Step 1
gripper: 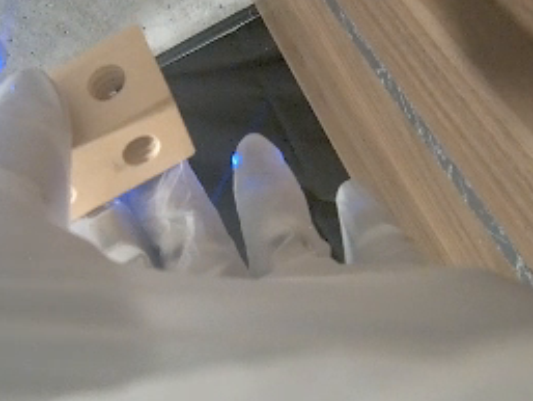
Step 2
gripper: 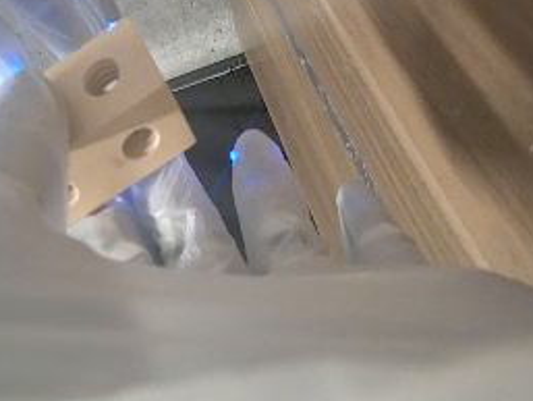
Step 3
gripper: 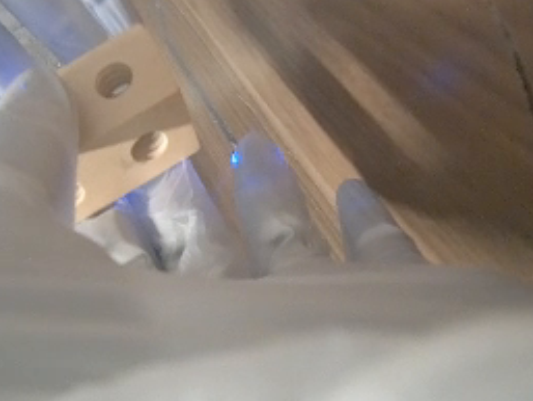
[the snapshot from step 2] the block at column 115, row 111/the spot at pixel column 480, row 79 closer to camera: block at column 115, row 111
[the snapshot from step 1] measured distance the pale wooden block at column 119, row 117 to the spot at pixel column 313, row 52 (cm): 43.2
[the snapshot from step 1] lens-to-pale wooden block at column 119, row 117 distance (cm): 12.8
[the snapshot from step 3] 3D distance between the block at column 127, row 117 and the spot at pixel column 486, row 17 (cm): 9.3
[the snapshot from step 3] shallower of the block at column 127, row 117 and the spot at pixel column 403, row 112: block at column 127, row 117
